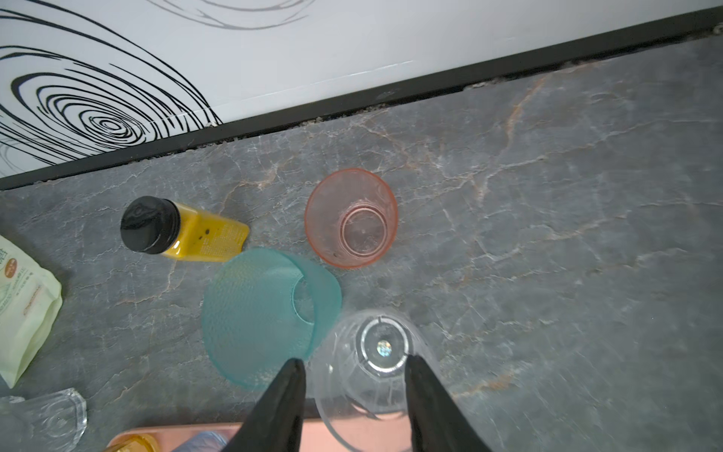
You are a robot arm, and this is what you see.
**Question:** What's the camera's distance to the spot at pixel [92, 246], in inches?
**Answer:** 13.3

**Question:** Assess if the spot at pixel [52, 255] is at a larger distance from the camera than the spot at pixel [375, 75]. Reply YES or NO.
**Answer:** YES

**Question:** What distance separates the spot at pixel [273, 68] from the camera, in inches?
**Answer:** 11.0

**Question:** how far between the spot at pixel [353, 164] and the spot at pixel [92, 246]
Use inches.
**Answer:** 14.3

